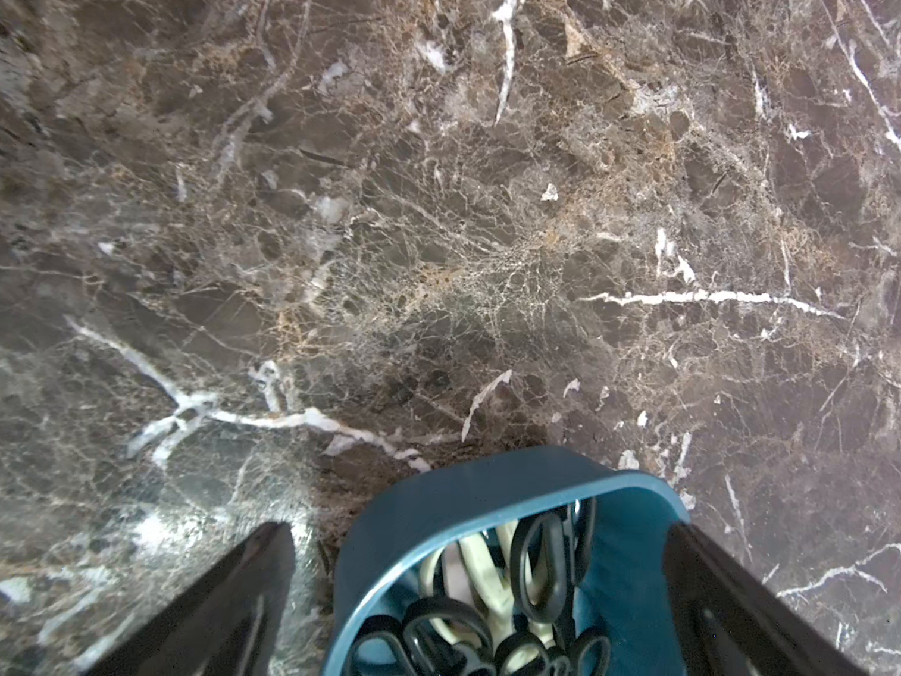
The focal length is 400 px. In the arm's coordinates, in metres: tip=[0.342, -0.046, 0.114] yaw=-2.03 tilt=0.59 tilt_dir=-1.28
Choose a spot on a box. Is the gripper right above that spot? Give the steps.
Box: pixel (475, 486)
Where the gripper would land: (381, 417)
Gap right in the picture ≈ 0.029 m
Gap up in the picture ≈ -0.020 m
Picture right, in the arm's axes = (cos(yaw), sin(yaw)) = (cos(-2.03), sin(-2.03)) = (-0.443, -0.896)
Picture up, in the arm's axes = (-sin(yaw), cos(yaw)) = (0.896, -0.443)
Move = gap right × picture right + gap up × picture up = 0.029 × (-0.443, -0.896) + (-0.020) × (0.896, -0.443) = (-0.031, -0.017) m
Target = tip + move = (0.342, -0.046) + (-0.031, -0.017) = (0.311, -0.063) m
Length of the move = √((-0.031)² + (-0.017)²) = 0.035 m
Lined up (within 0.02 m)? 0.035 ≥ 0.02, so no
